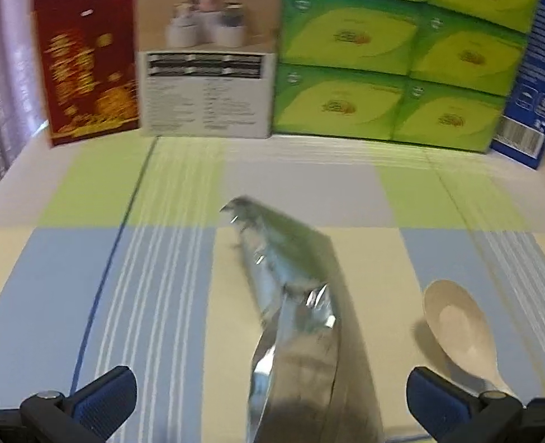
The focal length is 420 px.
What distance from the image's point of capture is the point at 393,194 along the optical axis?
0.37m

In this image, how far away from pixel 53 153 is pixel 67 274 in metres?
0.18

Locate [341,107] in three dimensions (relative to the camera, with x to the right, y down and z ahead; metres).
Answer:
(0.071, -0.120, 0.419)

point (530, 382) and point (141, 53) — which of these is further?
point (141, 53)

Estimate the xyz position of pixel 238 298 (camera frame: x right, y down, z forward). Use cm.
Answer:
(-2.1, 4.8, 26.0)

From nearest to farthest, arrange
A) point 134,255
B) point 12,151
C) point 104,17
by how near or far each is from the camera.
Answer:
point 134,255 → point 104,17 → point 12,151

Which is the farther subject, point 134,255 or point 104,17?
point 104,17

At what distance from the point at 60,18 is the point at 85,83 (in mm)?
73

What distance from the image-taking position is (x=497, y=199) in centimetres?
38.7

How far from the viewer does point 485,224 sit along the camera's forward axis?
35.1 cm

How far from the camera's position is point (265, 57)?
1.230 feet

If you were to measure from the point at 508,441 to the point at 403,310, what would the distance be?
193 millimetres

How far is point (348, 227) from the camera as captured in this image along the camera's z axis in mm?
325

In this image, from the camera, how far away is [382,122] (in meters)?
0.43

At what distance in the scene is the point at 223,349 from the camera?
0.752 ft

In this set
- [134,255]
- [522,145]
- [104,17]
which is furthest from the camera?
[522,145]

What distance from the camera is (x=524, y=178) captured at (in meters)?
0.43

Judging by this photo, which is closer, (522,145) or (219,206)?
(219,206)

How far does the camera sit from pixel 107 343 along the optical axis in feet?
0.73

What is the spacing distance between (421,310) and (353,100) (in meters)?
0.24

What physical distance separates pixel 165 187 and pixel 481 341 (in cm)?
27.2

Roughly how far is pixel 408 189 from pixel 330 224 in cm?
10.4

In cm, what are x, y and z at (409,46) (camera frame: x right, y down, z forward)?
(13.5, -17.7, 37.7)
